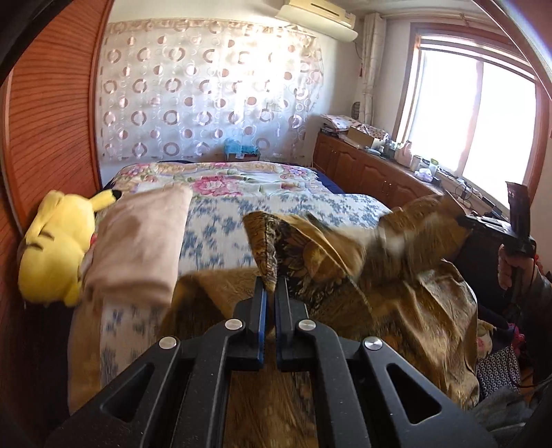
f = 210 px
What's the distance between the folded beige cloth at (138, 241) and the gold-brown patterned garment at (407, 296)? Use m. Around 0.36 metres
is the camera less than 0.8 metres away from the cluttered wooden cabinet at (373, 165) No
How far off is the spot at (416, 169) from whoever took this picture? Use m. Around 1.39 metres
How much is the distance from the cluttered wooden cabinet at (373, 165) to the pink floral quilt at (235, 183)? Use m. Around 1.14 metres
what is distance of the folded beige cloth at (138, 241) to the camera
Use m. Around 0.24 metres
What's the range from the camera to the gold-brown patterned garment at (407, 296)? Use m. Around 0.24 metres
